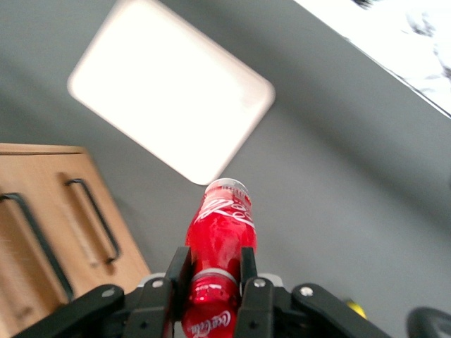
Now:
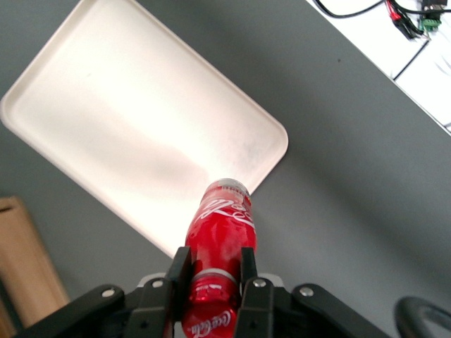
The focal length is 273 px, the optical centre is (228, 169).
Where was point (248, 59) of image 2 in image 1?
[240, 35]
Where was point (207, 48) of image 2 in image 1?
[210, 30]
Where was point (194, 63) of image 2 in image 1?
[201, 42]
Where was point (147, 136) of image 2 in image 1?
[171, 98]
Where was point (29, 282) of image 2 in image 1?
[98, 199]
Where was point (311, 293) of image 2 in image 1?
on the gripper
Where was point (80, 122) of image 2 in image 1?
[123, 91]
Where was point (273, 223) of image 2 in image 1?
[267, 157]
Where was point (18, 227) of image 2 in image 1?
[87, 164]
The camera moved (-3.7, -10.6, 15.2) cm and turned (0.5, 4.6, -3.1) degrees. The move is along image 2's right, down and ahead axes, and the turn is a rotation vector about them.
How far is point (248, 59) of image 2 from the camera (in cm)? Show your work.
Match in image 1: (240, 35)
Lens distortion: small
With the camera's turn undone = (240, 35) rotated by (-0.5, -4.6, 3.1) degrees = (225, 38)
Parallax in x = 225 − 248 = -23 px
Pixels from centre = 225 − 228 = -3 px
Depth = (focal length × move right − pixels from centre × move ahead) / parallax = (273 × (-3.7) − (-3) × 15.2) / (-23) = (-1010.1 − (-45.6)) / (-23) = -964.5 / (-23) = 41.9 cm
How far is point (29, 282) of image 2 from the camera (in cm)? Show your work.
Match in image 1: (98, 199)
Lens distortion: small
With the camera's turn undone = (98, 199) rotated by (-0.5, -4.6, 3.1) degrees = (68, 195)
Parallax in y = 195 − 282 = -87 px
Pixels from centre = 195 − 169 = 26 px
Depth = (focal length × move down − pixels from centre × move ahead) / parallax = (273 × (-10.6) − 26 × 15.2) / (-87) = (-2893.8 − 395.2) / (-87) = -3289 / (-87) = 37.8 cm
